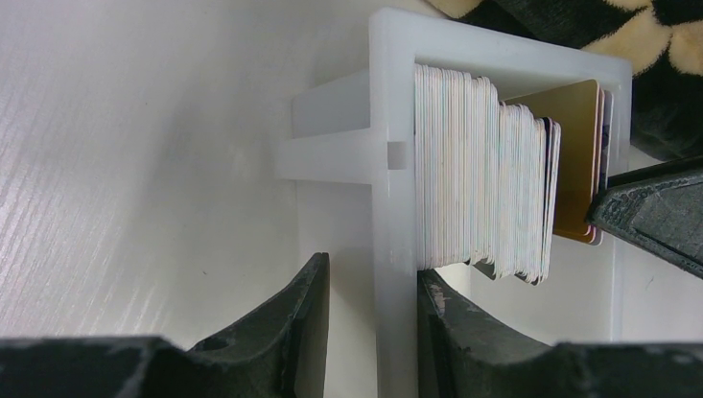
### Estimate how far from the lens the point at (459, 119) is. Report lengths in cm. A rough figure will do.
That's 11 centimeters.

### Estimate how far from the lens the point at (293, 260) is. Report lengths in cm. A rough figure will do.
That's 17 centimeters.

### Estimate how far from the lens the point at (587, 312) is. Report lengths in cm. A rough figure will do.
That's 17 centimeters.

